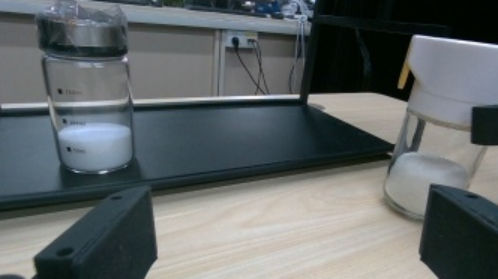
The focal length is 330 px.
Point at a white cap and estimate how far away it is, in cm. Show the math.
Pixel: (468, 74)
Opposite edges: (459, 123), (470, 43)
Size in the image = √((470 - 459)² + (123 - 43)²) = 81 px
Real size ≈ 4.8 cm
Depth = focal length · real size / size in the image = 330 · 4.8 / 81 = 19.6 cm
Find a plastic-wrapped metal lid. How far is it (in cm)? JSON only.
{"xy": [80, 30], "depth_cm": 20.4}
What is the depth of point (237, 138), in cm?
34.7
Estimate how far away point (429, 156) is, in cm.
22.8
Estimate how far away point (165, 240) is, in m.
0.204
